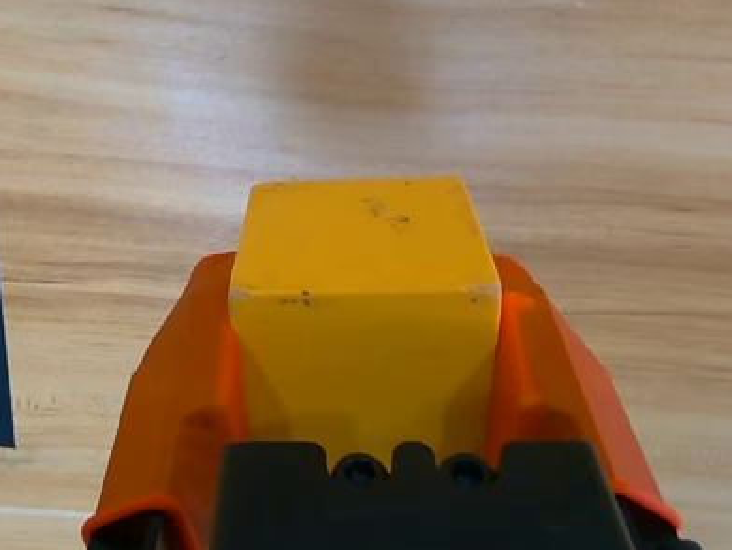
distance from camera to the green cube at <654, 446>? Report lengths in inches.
No green cube in this image.
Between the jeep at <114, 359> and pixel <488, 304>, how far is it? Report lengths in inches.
No jeep in view.
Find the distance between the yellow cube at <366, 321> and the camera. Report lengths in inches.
Approx. 4.4 inches.
